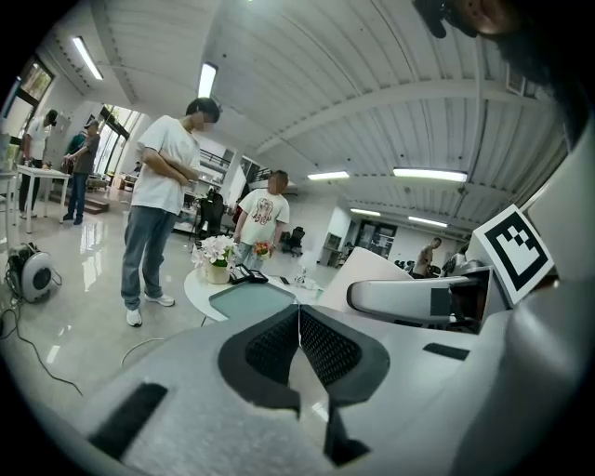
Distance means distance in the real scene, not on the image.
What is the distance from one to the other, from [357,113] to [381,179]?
203.7 cm

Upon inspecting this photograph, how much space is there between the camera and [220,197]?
2.13 metres

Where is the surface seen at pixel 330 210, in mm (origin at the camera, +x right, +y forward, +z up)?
(1222, 5170, 1027)

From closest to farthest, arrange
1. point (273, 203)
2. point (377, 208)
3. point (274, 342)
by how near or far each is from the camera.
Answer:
1. point (274, 342)
2. point (273, 203)
3. point (377, 208)

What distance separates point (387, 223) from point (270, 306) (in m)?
5.82

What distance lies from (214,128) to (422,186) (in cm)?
546.6

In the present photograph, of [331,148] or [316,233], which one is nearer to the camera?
[331,148]

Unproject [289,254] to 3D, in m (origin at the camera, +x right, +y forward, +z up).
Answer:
(-0.313, 5.153, -0.612)

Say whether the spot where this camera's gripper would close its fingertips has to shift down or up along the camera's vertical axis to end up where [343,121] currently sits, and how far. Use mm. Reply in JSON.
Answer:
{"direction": "up", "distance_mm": 1974}

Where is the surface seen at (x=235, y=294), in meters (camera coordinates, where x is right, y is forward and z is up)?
(-0.245, 0.506, -0.223)

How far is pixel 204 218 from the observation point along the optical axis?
2.16 m

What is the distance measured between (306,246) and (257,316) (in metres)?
5.45

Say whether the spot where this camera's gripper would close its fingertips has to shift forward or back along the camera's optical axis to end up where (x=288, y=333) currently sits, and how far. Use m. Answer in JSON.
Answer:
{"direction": "back", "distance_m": 0.022}

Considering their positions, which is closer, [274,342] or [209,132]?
[274,342]

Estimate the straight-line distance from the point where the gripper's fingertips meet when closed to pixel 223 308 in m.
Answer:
0.42

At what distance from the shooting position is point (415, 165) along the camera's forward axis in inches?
82.11

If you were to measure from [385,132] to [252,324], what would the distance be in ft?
9.17

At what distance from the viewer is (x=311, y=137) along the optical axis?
2561 millimetres

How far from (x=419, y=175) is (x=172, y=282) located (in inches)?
152.34

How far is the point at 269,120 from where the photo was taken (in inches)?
91.76

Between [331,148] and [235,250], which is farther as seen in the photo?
[331,148]

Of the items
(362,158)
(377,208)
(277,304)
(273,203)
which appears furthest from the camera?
(377,208)

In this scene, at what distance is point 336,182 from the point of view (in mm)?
4340

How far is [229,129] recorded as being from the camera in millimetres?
2888

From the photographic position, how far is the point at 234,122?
2.55m

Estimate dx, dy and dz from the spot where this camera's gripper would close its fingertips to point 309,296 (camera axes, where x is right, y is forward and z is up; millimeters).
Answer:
(94, 1136, -489)

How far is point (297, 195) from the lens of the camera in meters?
6.01
